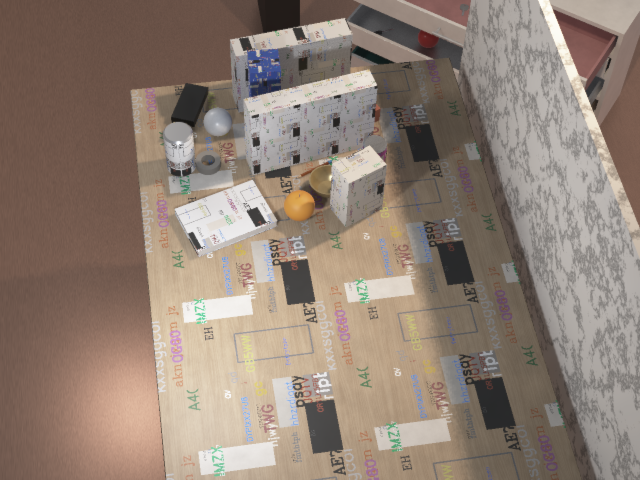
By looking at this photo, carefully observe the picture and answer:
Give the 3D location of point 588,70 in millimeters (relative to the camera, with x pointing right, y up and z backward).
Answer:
(835, 527, -3642)

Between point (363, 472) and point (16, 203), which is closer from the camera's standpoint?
point (363, 472)

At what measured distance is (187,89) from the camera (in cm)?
281.4

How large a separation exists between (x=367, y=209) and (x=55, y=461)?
4.173 ft

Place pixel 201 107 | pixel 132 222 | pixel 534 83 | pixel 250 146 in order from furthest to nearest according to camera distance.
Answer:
pixel 132 222 → pixel 201 107 → pixel 250 146 → pixel 534 83

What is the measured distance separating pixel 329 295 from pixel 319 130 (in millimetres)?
393

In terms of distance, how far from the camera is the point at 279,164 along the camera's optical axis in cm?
268.9

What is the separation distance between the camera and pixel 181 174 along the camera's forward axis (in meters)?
2.669

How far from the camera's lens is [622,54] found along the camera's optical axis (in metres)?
3.763

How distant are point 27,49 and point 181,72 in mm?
568

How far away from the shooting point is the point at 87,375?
11.245ft

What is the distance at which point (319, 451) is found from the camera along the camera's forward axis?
2284 mm

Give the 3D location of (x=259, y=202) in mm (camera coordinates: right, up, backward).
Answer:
(-135, 84, -2617)

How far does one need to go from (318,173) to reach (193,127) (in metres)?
0.333

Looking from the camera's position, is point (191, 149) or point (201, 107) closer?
point (191, 149)

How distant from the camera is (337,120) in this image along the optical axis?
8.643 feet

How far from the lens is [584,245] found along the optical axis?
7.210ft
